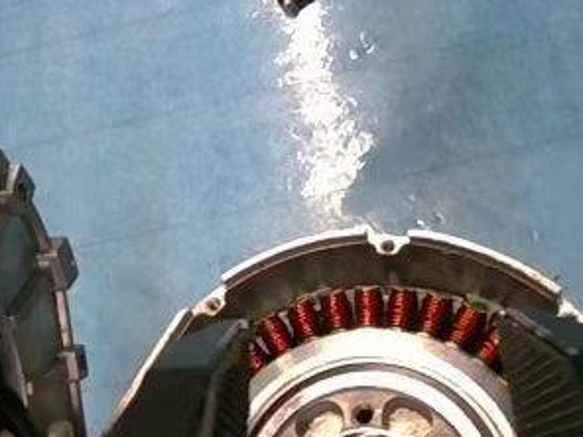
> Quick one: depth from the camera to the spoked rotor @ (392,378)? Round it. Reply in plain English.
Relative to the camera, the spoked rotor @ (392,378) sits at a depth of 13cm.
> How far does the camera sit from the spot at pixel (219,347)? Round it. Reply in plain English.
The depth of the spot at pixel (219,347) is 10cm.
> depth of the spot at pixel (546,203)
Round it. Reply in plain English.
The estimated depth of the spot at pixel (546,203) from the camera is 17cm.
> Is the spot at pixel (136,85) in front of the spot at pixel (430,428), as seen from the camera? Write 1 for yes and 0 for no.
0
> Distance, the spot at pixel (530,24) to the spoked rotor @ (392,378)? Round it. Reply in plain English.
In the real scene, the spot at pixel (530,24) and the spoked rotor @ (392,378) are separated by 11cm, point to point.
